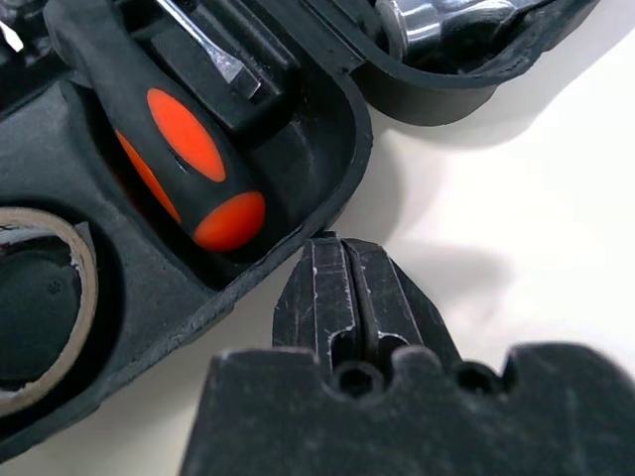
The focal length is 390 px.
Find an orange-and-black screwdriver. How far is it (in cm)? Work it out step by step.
Position in the image: (182, 154)
Edge pixels: (121, 141), (187, 93)
Size in the image = sqrt((187 - 121)^2 + (141 - 93)^2) = 82 px
Actual size: about 2.4 cm
Depth = focal length * actual size / size in the image = 390 * 2.4 / 82 = 11.4 cm
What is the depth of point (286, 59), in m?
0.124
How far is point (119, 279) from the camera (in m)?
0.117
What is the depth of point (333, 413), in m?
0.046
